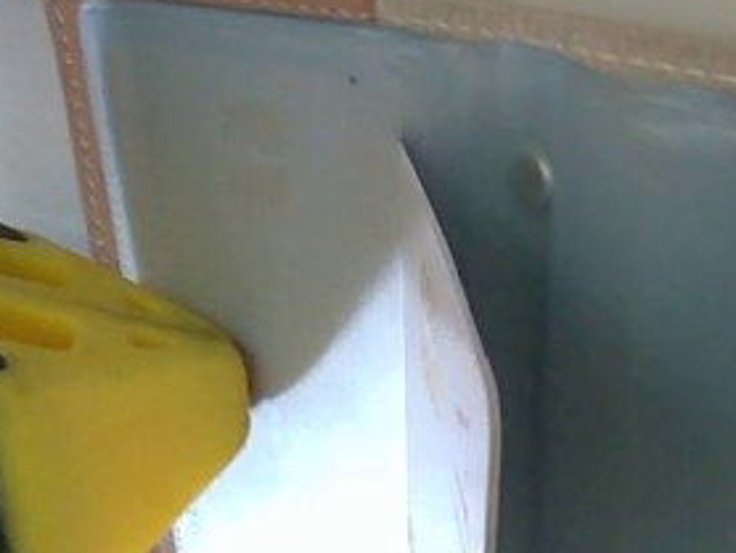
1. What's the distance from my viewpoint to the point at (578,35) (centimeters)? Tell me briefly.
Somewhere near 9.7 centimeters.
2. From where this photo was taken, how far away is the point at (549,305) (centimeters)? Tell me briefly.
I'd estimate 10.5 centimeters.
3. Distance of the point at (734,321) relative to the point at (17,25) (centimeters)? Tell me briefly.
Looks like 12.5 centimeters.
